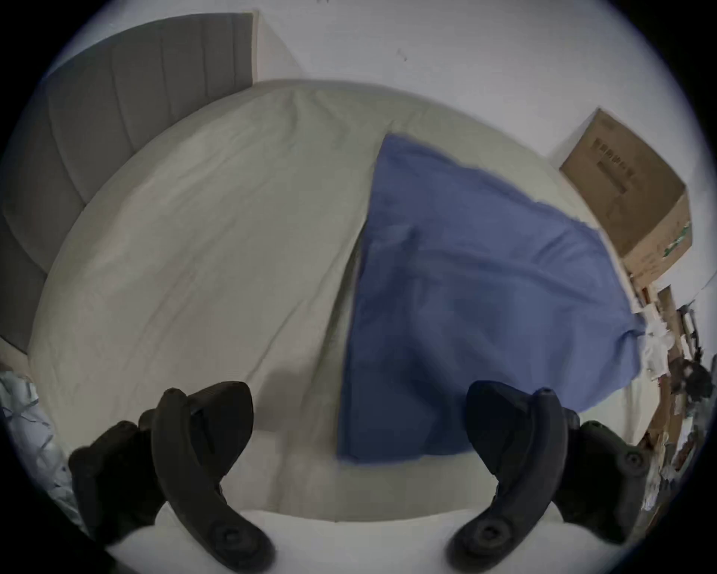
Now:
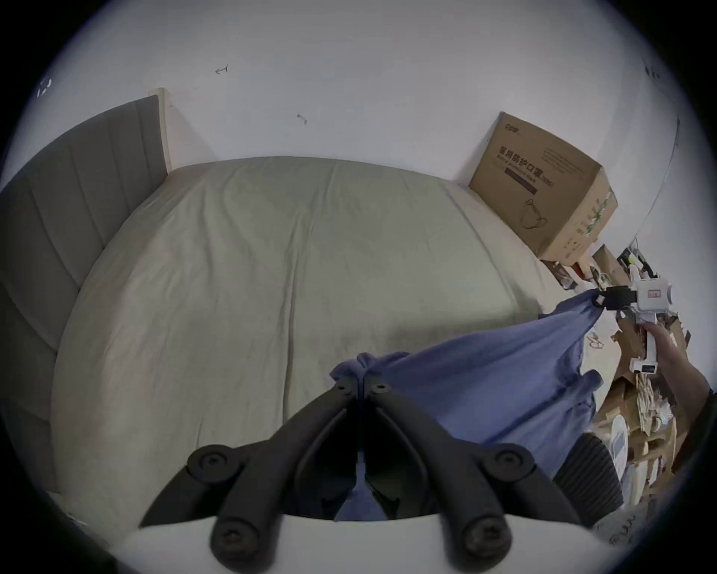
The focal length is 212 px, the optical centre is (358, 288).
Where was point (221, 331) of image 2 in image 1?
[290, 169]
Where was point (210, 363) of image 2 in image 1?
[261, 194]
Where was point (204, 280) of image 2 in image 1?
[283, 134]
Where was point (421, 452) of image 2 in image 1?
on the gripper
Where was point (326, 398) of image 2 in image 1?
on the gripper
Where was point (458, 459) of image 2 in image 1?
on the gripper
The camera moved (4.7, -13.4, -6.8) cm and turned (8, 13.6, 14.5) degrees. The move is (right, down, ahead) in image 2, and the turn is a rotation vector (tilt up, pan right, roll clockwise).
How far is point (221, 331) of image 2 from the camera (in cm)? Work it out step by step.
Match in image 1: (290, 169)
Lens distortion: too large to triangulate
Depth by eye: about 25.6 cm
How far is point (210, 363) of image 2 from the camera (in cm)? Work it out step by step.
Match in image 1: (261, 194)
Lens distortion: too large to triangulate
Depth by eye: about 22.4 cm
